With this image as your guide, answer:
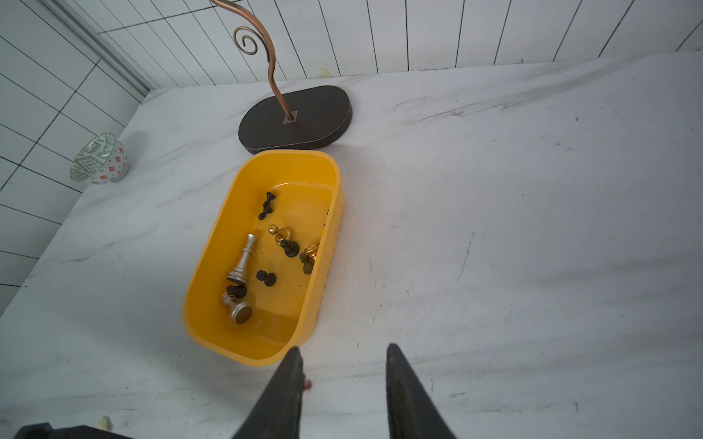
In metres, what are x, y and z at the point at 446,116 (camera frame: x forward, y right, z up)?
(0.370, 0.157, 0.144)

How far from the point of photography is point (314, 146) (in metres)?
0.406

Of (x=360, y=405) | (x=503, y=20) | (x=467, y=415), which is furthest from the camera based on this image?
(x=503, y=20)

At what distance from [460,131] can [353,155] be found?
157 mm

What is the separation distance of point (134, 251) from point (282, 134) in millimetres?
337

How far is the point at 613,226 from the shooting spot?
25.7 centimetres

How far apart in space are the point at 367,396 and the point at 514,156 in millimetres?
322

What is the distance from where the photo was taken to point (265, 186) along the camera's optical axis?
1.281 ft

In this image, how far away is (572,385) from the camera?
0.722 feet

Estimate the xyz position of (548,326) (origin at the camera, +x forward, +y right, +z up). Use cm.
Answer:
(24.1, 20.3, -9.8)

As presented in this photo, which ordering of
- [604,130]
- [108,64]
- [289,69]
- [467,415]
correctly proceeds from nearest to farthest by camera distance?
[467,415]
[604,130]
[289,69]
[108,64]

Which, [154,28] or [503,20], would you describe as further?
[154,28]

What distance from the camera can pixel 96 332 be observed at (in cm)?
40.1

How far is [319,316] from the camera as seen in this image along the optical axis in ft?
1.011

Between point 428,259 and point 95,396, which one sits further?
point 95,396

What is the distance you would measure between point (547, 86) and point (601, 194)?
0.162m

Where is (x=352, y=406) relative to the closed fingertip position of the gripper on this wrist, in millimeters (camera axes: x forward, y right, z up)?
(166, 11, -135)

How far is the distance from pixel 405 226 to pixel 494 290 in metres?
0.118

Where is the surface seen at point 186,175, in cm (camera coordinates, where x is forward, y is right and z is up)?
(49.3, -31.1, 8.2)

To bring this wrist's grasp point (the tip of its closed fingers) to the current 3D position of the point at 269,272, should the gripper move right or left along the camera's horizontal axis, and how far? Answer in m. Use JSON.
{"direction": "left", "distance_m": 0.103}

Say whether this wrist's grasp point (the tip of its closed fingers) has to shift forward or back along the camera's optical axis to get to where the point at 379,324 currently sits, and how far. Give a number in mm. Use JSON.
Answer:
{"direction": "forward", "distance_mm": 190}

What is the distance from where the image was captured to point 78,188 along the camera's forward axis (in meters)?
0.603

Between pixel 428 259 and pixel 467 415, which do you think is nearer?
pixel 467 415

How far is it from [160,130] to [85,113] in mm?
199

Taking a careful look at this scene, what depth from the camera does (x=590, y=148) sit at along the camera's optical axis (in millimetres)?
294

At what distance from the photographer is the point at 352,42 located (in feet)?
1.405

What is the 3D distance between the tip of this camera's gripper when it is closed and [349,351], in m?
0.209
